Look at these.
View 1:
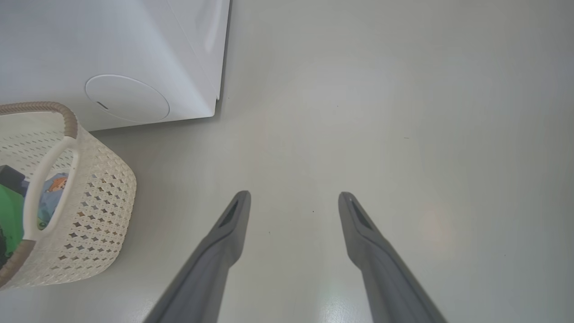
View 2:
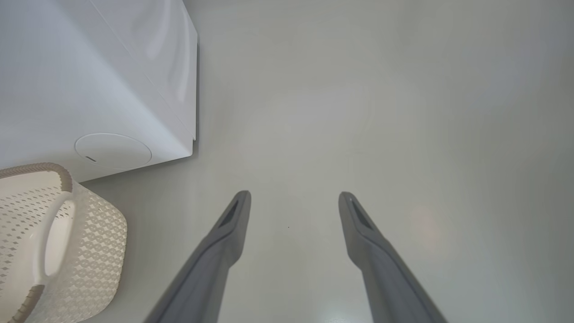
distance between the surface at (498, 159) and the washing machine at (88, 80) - 56.1cm
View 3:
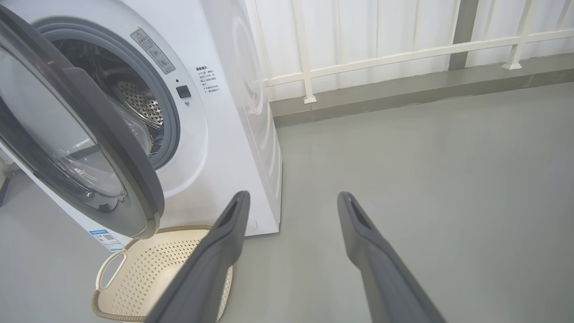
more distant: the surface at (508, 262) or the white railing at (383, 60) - the white railing at (383, 60)
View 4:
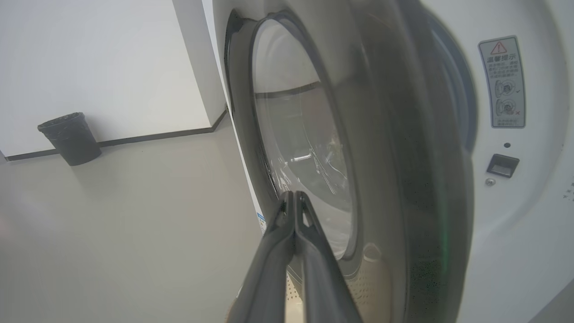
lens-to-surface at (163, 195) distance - 104.5cm
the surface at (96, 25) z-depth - 111.4cm
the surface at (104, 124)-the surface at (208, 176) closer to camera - the surface at (208, 176)
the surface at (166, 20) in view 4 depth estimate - 114.8cm
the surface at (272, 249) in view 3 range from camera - 60.5cm
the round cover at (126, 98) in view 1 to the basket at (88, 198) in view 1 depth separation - 5.8cm
